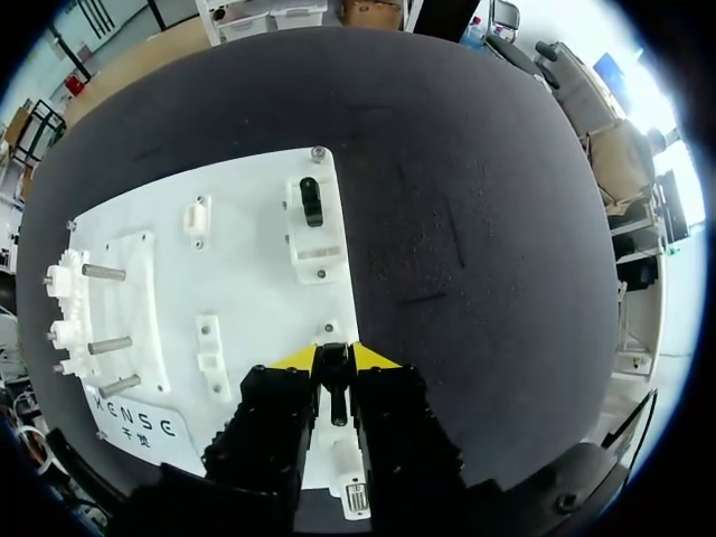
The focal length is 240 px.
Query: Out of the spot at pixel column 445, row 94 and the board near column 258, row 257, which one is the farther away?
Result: the spot at pixel column 445, row 94
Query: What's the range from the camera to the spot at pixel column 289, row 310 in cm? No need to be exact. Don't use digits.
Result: fourteen centimetres
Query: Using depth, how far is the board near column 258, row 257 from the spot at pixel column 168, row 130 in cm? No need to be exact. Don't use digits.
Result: seventeen centimetres
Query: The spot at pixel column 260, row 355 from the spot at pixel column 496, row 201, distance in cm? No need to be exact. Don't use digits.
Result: twenty-two centimetres
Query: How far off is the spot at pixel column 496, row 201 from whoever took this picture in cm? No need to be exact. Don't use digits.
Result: seventeen centimetres
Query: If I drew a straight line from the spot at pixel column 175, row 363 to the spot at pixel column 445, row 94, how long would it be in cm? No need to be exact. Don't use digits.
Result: thirty-three centimetres
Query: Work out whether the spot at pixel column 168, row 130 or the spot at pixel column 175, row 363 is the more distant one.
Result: the spot at pixel column 168, row 130
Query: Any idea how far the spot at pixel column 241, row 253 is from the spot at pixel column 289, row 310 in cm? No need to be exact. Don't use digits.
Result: five centimetres
